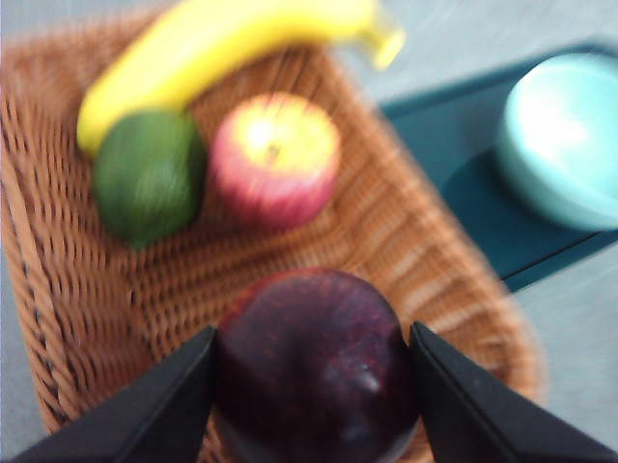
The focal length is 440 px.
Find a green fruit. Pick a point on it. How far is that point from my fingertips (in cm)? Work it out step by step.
Where the fingertips would meet: pixel (319, 337), depth ≈ 12.3 cm
Green fruit: pixel (148, 174), depth ≈ 22.2 cm
Forward = object depth − fingertip depth = 22.2 − 12.3 = 9.9 cm
Right of the fingertips ≈ -8.6 cm
Down from the fingertips ≈ -5.9 cm
Straight-line distance = √(forward² + right² + down²) = √(9.9² + (-8.6)² + (-5.9)²) = 14.4 cm
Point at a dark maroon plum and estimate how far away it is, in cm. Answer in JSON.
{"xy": [315, 371], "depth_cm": 9.8}
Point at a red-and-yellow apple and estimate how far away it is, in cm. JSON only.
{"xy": [275, 159], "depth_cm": 21.8}
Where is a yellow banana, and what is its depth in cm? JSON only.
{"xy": [212, 47], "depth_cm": 25.1}
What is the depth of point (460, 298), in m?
0.217
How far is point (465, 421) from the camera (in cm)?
8.4
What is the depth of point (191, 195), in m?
0.236
